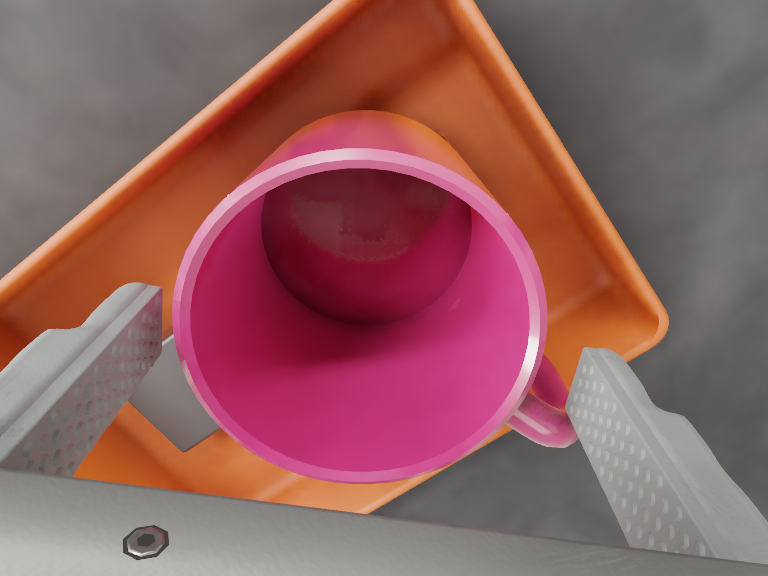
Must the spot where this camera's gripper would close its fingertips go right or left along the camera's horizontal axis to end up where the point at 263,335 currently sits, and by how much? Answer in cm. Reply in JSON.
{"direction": "left", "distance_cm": 3.4}

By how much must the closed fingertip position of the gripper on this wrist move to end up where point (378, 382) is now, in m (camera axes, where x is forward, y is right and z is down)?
(0.029, 0.002, 0.014)

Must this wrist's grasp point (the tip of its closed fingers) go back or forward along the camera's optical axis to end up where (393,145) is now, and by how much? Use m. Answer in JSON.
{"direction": "back", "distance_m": 0.032}

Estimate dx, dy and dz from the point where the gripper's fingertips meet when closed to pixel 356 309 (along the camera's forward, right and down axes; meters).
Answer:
(0.063, -0.007, -0.008)

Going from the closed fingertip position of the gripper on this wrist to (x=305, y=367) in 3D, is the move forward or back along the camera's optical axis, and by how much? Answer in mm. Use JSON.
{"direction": "forward", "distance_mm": 28}

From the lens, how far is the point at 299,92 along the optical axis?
0.22 meters

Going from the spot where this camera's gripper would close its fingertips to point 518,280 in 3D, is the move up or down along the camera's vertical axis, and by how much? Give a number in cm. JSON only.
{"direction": "up", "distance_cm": 1.8}

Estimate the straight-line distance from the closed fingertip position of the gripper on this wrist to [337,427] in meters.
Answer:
0.03

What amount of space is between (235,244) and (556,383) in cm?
10.7

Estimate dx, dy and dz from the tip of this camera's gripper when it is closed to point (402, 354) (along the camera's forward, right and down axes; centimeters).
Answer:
(4.2, 1.0, 0.6)

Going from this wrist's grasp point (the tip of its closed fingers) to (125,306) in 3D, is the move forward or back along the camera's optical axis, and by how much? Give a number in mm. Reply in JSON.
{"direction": "back", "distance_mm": 21}

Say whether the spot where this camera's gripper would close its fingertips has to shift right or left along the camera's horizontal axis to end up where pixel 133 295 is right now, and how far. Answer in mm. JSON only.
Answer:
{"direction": "left", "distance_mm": 58}

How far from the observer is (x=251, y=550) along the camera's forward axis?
0.219 ft

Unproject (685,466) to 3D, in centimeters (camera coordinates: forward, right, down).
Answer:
(11.6, 5.8, 3.4)

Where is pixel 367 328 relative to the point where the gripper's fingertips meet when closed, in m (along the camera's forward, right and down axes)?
(0.063, -0.003, -0.001)

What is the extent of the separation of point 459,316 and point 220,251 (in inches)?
3.25

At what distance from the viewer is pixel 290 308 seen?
0.705 ft

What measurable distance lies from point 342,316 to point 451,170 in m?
0.11

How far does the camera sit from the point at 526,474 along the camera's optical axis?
290 millimetres

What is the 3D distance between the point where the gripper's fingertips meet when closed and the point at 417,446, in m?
0.03
